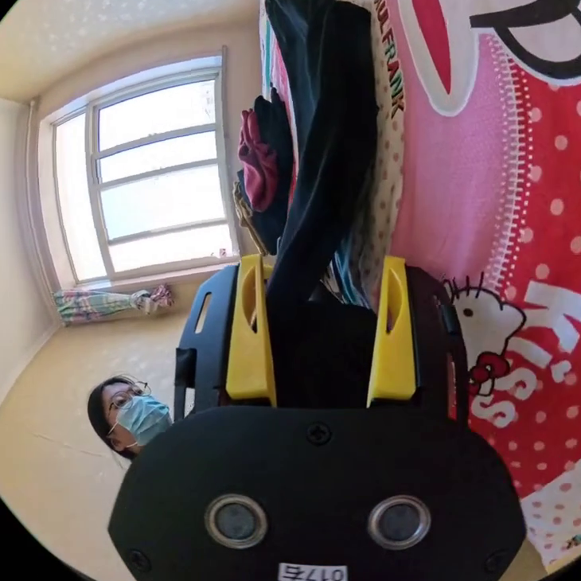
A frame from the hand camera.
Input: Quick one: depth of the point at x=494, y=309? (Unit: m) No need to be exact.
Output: approximately 0.08 m
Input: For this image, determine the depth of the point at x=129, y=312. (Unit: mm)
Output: approximately 1665 mm
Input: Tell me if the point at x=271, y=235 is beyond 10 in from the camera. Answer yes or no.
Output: yes
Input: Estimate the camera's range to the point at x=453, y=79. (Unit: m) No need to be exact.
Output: approximately 0.07 m
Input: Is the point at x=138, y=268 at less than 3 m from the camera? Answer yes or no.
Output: yes
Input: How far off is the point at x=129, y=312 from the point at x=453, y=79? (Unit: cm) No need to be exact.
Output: approximately 220 cm
